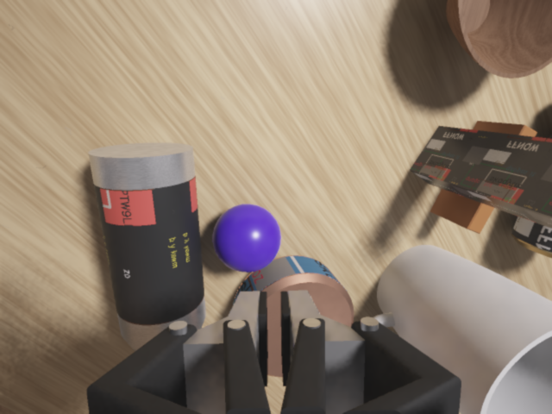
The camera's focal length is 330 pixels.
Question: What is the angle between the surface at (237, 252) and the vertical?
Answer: approx. 65 degrees

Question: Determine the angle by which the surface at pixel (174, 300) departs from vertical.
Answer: approx. 69 degrees

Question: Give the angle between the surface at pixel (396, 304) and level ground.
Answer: approx. 84 degrees

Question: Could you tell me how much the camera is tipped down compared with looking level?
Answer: approx. 66 degrees

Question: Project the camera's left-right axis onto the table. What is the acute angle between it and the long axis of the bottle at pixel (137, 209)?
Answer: approx. 90 degrees

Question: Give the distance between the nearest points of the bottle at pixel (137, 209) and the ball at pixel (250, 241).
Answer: approx. 0.8 centimeters

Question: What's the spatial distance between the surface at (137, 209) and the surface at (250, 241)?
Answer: approx. 6.2 centimeters

